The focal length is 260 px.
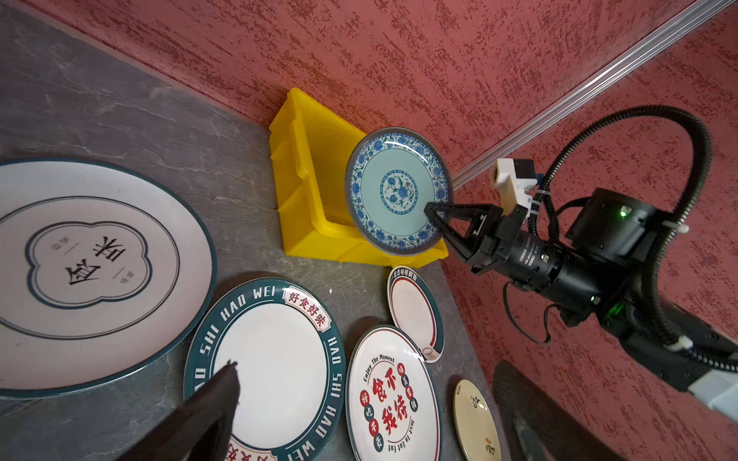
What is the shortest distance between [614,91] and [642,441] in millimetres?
722

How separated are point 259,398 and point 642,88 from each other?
0.94 metres

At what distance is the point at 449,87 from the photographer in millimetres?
539

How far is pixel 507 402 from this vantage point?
86mm

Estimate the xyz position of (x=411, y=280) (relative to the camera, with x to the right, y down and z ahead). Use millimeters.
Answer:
(99, 108, 577)

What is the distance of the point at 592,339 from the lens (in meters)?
0.58

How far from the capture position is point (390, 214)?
0.33 metres

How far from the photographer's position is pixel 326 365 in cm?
32.8

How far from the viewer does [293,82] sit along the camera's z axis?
0.44 metres

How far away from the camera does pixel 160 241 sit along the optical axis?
26.1 centimetres

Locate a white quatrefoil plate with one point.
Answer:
(99, 191)

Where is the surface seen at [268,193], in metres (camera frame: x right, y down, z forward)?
(-0.151, -0.050, 0.401)

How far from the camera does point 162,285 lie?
24.6 centimetres

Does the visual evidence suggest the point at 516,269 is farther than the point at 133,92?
No

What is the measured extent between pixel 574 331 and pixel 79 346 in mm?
830

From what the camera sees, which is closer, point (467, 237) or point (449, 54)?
point (467, 237)

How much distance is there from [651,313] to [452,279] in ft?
1.93

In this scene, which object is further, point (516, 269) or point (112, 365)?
point (516, 269)
